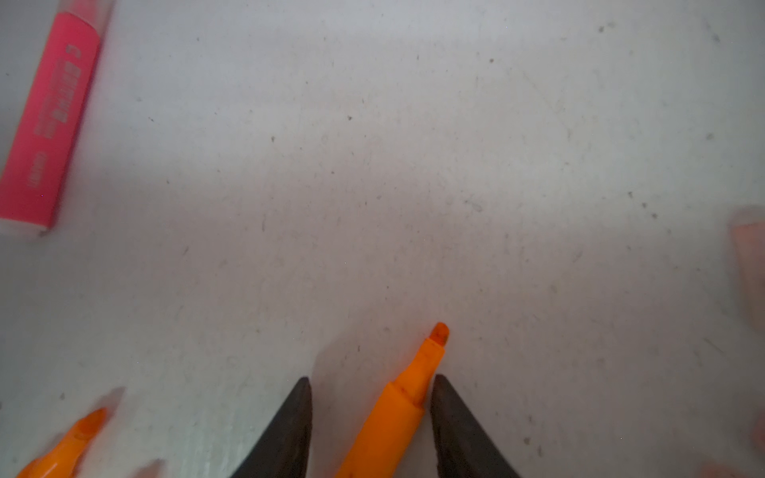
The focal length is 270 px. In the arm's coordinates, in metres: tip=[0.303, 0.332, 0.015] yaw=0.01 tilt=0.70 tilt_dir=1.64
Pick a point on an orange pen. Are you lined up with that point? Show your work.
Orange pen: at (397, 417)
Going straight down, the gripper lands at: (372, 385)
Offset right in the image ≈ 0.009 m
Offset up in the image ≈ -0.006 m
Image right, in the arm's axes = (cos(yaw), sin(yaw)) = (cos(0.01), sin(0.01)) = (1.000, 0.010)
Image up, in the arm's axes = (-sin(yaw), cos(yaw)) = (-0.010, 1.000)
Move = offset right × image right + offset up × image up = 0.009 × (1.000, 0.010) + (-0.006) × (-0.010, 1.000) = (0.009, -0.006) m
New position = tip + move = (0.303, 0.332) + (0.009, -0.006) = (0.312, 0.326) m
Length of the move = √(0.009² + (-0.006)²) = 0.011 m
Lined up (within 0.02 m)? 0.011 < 0.02, so yes
